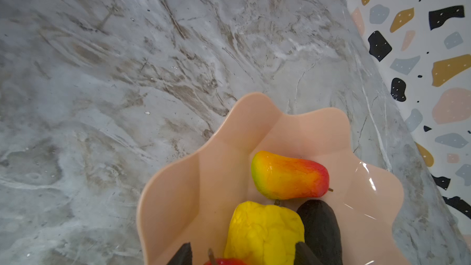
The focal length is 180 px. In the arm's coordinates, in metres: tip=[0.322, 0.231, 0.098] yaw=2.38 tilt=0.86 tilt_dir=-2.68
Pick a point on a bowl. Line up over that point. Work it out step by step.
Bowl: pixel (187, 186)
Where the gripper would land: (213, 236)
Gap right in the image ≈ -0.027 m
Gap up in the image ≈ 0.035 m
Image right, in the arm's axes = (cos(yaw), sin(yaw)) = (cos(2.38), sin(2.38)) = (-0.724, 0.690)
Image up, in the arm's axes = (-sin(yaw), cos(yaw)) = (-0.690, -0.724)
Move = gap right × image right + gap up × image up = -0.027 × (-0.724, 0.690) + 0.035 × (-0.690, -0.724) = (-0.005, -0.044) m
Target = tip + move = (0.322, 0.231) + (-0.005, -0.044) = (0.317, 0.187) m
Length of the move = √((-0.005)² + (-0.044)²) = 0.044 m
Lined up before moving (within 0.02 m)? 0.044 ≥ 0.02, so no
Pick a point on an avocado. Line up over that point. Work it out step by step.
Avocado: pixel (320, 227)
Where the gripper would land: (213, 236)
Gap right in the image ≈ 0.093 m
Gap up in the image ≈ 0.006 m
Image right, in the arm's axes = (cos(yaw), sin(yaw)) = (cos(2.38), sin(2.38)) = (-0.724, 0.690)
Image up, in the arm's axes = (-sin(yaw), cos(yaw)) = (-0.690, -0.724)
Move = gap right × image right + gap up × image up = 0.093 × (-0.724, 0.690) + 0.006 × (-0.690, -0.724) = (-0.071, 0.060) m
Target = tip + move = (0.322, 0.231) + (-0.071, 0.060) = (0.251, 0.291) m
Length of the move = √((-0.071)² + 0.060²) = 0.093 m
Lined up before moving (within 0.02 m)? 0.093 ≥ 0.02, so no
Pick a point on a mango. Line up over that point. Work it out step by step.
Mango: pixel (290, 175)
Where the gripper would land: (213, 236)
Gap right in the image ≈ 0.058 m
Gap up in the image ≈ 0.047 m
Image right, in the arm's axes = (cos(yaw), sin(yaw)) = (cos(2.38), sin(2.38)) = (-0.724, 0.690)
Image up, in the arm's axes = (-sin(yaw), cos(yaw)) = (-0.690, -0.724)
Move = gap right × image right + gap up × image up = 0.058 × (-0.724, 0.690) + 0.047 × (-0.690, -0.724) = (-0.074, 0.006) m
Target = tip + move = (0.322, 0.231) + (-0.074, 0.006) = (0.248, 0.237) m
Length of the move = √((-0.074)² + 0.006²) = 0.074 m
Lined up before moving (within 0.02 m)? 0.074 ≥ 0.02, so no
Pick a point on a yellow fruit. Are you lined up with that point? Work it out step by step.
Yellow fruit: pixel (265, 241)
Where the gripper would land: (213, 236)
Gap right in the image ≈ 0.028 m
Gap up in the image ≈ 0.000 m
Image right, in the arm's axes = (cos(yaw), sin(yaw)) = (cos(2.38), sin(2.38)) = (-0.724, 0.690)
Image up, in the arm's axes = (-sin(yaw), cos(yaw)) = (-0.690, -0.724)
Move = gap right × image right + gap up × image up = 0.028 × (-0.724, 0.690) + 0.000 × (-0.690, -0.724) = (-0.020, 0.019) m
Target = tip + move = (0.322, 0.231) + (-0.020, 0.019) = (0.302, 0.250) m
Length of the move = √((-0.020)² + 0.019²) = 0.028 m
Lined up (within 0.02 m)? 0.028 ≥ 0.02, so no
